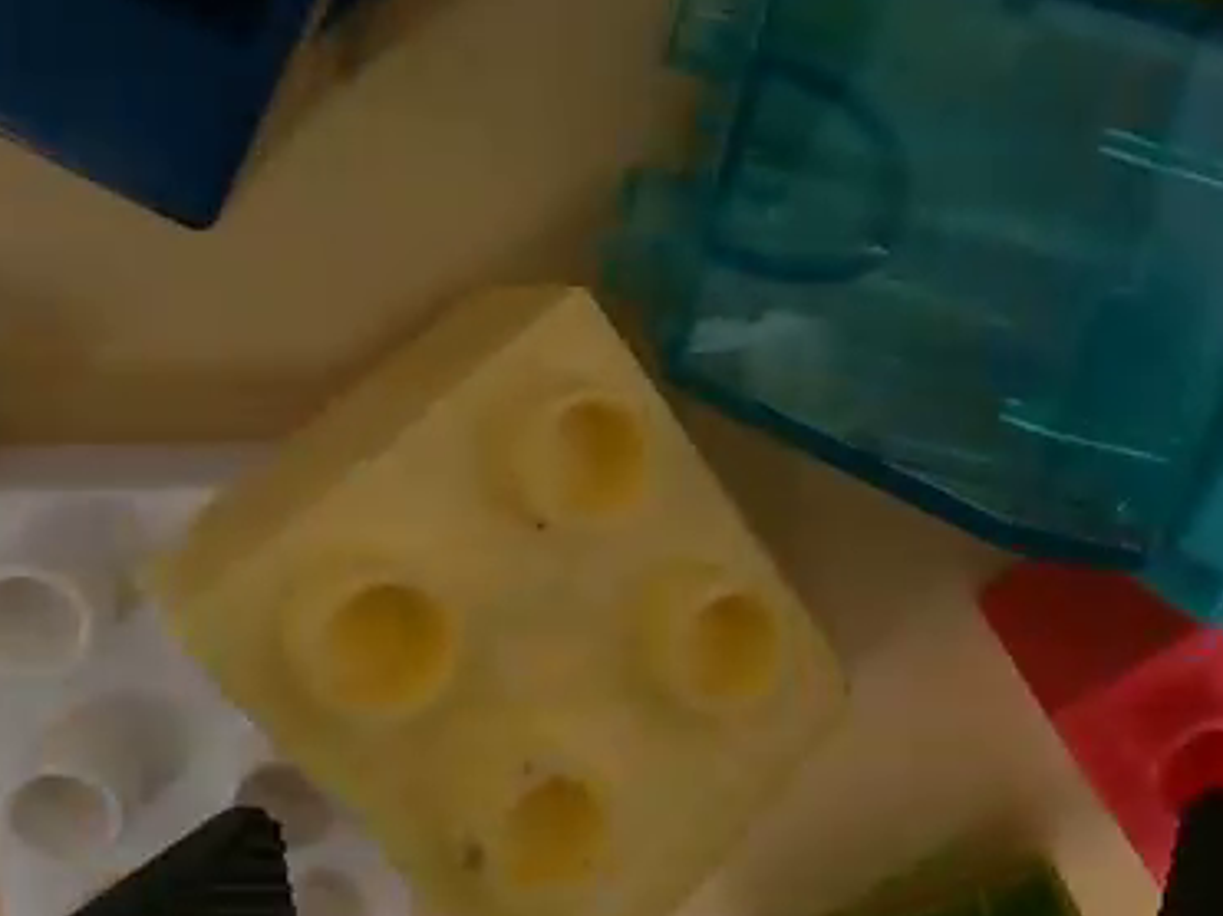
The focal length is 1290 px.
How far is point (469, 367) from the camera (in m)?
0.09
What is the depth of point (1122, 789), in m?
0.10
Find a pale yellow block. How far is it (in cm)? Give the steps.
Position in the image: (506, 650)
Edges: (329, 410), (736, 842)
Size in pixels = √((736 − 329)² + (842 − 410)²) = 594 px
Physical size ≈ 4.4 cm
Distance = focal length × physical size / size in pixels = 1290 × 4.4 / 594 = 9.6 cm
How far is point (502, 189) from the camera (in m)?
0.10
